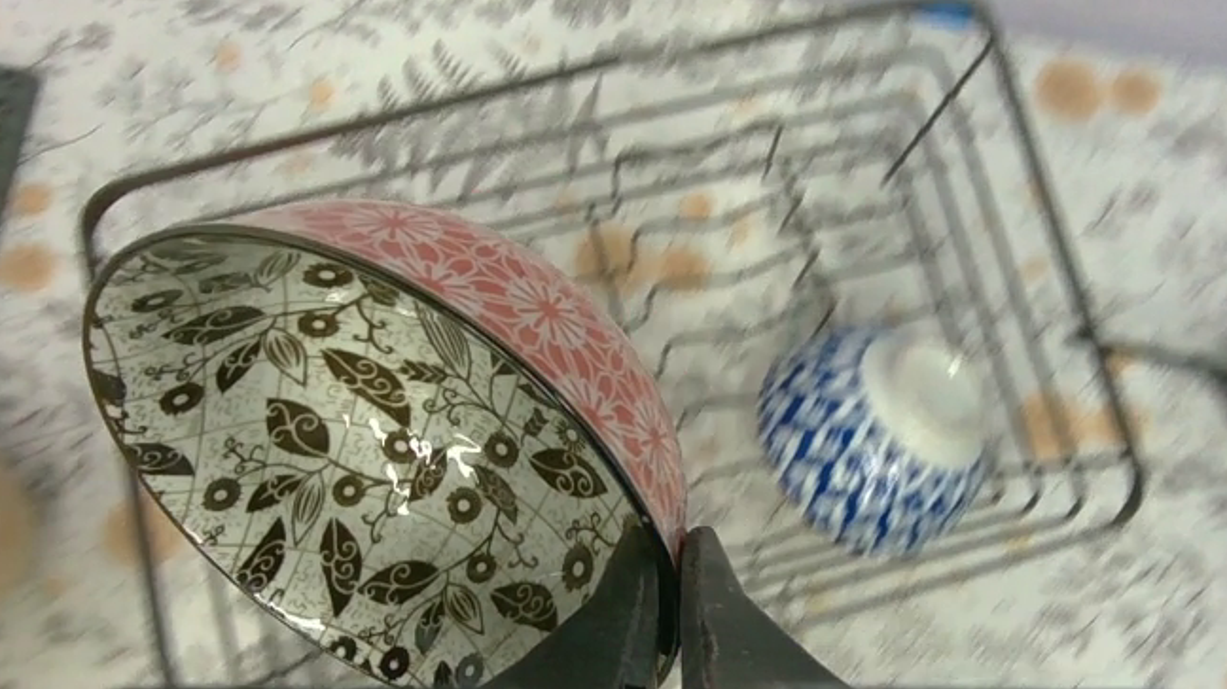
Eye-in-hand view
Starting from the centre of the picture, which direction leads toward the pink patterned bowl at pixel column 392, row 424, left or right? left
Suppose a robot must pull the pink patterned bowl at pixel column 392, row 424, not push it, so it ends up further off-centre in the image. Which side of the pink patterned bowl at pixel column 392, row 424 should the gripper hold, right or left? left
